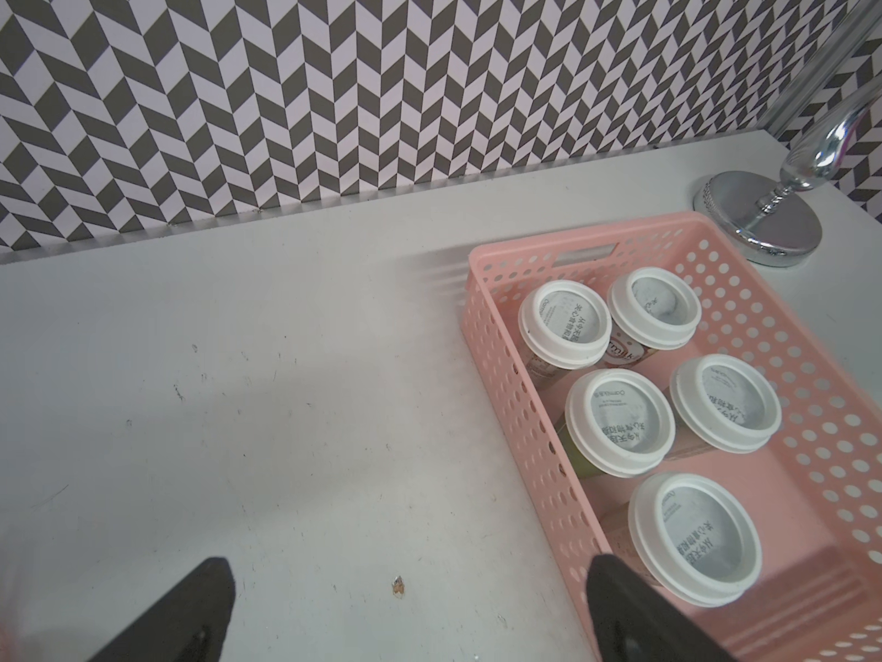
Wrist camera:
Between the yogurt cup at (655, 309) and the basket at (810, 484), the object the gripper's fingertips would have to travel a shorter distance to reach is the yogurt cup.
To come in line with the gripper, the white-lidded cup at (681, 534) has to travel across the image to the left.
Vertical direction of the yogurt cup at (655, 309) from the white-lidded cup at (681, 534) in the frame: up
